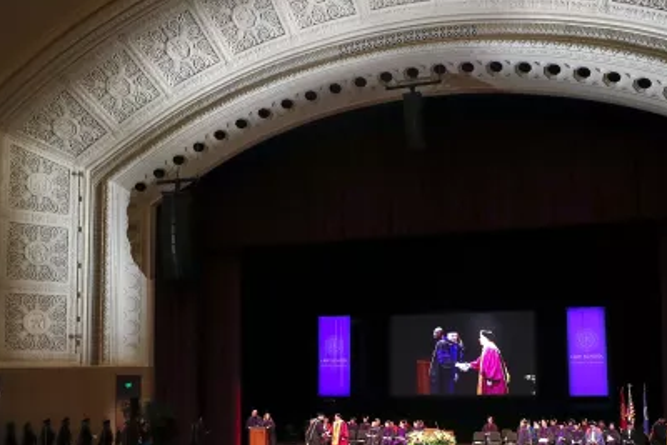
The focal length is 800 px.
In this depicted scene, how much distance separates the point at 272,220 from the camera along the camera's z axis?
2059 cm

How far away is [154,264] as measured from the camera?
2011 centimetres

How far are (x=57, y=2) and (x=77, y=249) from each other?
532cm

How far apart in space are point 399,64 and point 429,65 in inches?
25.7

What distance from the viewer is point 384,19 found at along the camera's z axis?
16.8 meters

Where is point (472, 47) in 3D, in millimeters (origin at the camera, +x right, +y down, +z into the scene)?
(2873, -3510, 16701)

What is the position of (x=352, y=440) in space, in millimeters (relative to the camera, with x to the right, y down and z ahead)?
(504, 5632, 20065)

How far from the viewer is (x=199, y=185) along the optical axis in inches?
841

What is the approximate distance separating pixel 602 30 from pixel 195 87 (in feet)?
28.7

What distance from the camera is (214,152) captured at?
19.7 m

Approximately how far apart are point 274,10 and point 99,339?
8404 mm

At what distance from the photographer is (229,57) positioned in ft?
59.3

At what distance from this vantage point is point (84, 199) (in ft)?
63.2

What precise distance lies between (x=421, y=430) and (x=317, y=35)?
9.07 meters

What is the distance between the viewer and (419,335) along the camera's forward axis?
21.4 metres

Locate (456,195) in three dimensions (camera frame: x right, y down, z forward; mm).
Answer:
(2947, -594, 19111)

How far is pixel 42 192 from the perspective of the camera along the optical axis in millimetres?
18895

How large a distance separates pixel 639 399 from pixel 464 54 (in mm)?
9642
